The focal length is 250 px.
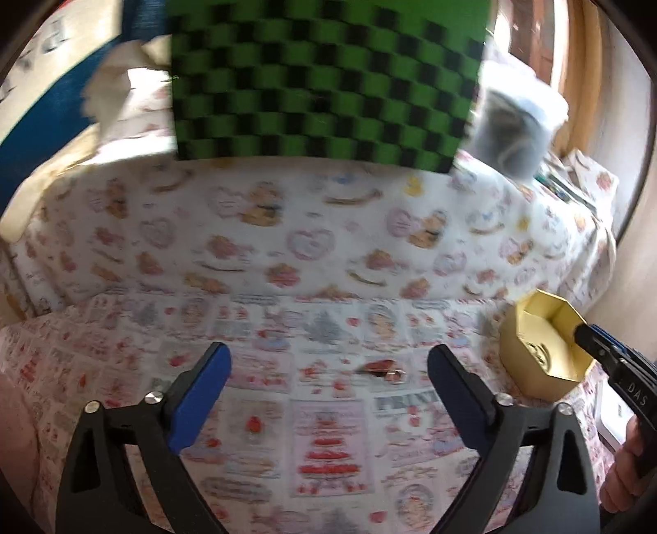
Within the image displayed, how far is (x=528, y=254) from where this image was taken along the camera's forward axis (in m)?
0.220

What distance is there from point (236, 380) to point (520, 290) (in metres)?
0.342

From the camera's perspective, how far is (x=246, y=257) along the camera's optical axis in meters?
0.201

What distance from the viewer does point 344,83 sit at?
0.099m

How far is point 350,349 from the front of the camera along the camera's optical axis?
20.3 cm

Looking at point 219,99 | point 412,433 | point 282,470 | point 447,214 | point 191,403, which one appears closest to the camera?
point 191,403

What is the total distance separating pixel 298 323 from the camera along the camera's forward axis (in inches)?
8.46

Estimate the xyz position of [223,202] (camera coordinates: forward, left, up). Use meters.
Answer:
(0.165, 0.073, 0.051)

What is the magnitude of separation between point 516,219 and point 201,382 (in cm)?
26.7

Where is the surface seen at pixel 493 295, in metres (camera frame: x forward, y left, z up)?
(0.265, -0.208, -0.027)

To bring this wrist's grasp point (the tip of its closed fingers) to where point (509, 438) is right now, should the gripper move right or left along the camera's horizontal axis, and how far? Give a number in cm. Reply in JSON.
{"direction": "right", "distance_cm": 5.2}

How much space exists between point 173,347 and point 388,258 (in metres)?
0.200

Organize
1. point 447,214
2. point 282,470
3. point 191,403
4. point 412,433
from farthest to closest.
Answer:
1. point 447,214
2. point 412,433
3. point 282,470
4. point 191,403

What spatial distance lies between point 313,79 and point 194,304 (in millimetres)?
208

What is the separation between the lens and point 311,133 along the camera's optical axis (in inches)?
4.68

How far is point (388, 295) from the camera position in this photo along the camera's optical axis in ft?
0.810

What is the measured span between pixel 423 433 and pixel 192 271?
235mm

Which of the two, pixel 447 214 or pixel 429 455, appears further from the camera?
pixel 447 214

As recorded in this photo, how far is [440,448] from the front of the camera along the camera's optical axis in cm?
14.0

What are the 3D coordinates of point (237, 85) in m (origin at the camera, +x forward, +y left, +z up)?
(0.094, 0.045, 0.094)

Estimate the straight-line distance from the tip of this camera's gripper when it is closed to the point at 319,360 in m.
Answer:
0.070

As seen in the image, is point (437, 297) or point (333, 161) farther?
point (437, 297)

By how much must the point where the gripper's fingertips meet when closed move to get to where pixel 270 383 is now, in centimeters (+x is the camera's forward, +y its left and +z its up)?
(4.1, 4.2, -4.5)

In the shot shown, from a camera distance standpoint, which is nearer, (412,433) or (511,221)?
(412,433)

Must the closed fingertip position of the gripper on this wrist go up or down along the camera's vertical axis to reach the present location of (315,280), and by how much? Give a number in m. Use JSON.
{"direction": "up", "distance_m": 0.029}

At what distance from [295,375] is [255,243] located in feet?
0.349

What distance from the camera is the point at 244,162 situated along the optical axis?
146mm
